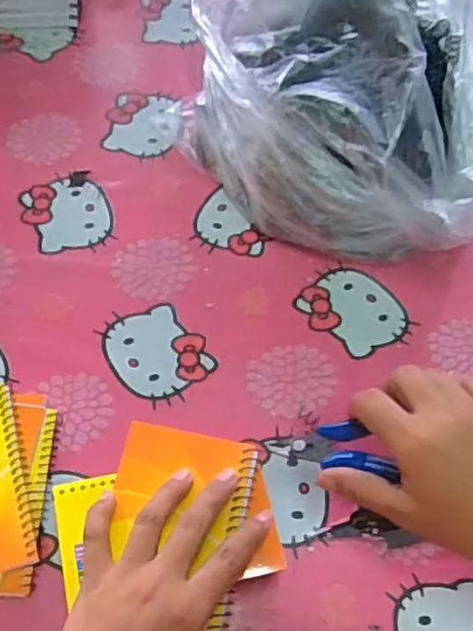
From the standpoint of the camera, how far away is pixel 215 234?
1.878ft

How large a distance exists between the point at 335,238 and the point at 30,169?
11.12 inches

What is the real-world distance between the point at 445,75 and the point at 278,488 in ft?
1.174

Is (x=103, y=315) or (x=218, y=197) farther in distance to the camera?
(x=218, y=197)

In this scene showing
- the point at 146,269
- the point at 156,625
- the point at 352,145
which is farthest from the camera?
the point at 146,269

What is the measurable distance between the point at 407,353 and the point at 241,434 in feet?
0.490

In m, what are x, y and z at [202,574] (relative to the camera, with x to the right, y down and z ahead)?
(-0.018, 0.140, 0.338)

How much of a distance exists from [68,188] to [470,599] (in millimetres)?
464

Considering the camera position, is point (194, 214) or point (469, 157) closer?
point (469, 157)

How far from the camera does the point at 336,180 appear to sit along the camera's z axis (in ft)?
1.663

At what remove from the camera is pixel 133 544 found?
34.9 cm

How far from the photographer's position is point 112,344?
1.672ft

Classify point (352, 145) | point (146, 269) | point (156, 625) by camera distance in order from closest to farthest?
point (156, 625), point (352, 145), point (146, 269)

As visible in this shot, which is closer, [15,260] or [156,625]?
[156,625]

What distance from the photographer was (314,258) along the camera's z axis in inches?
22.17

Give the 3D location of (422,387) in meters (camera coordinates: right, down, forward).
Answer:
(0.103, 0.041, 0.362)

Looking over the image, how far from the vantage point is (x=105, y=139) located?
2.051 ft

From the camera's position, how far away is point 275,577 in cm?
42.0

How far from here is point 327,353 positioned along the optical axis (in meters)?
0.513

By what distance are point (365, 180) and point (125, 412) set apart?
0.247m

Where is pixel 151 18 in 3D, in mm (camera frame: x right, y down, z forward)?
(-90, -306, 717)

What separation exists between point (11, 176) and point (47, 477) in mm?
292

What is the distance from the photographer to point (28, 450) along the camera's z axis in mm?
442
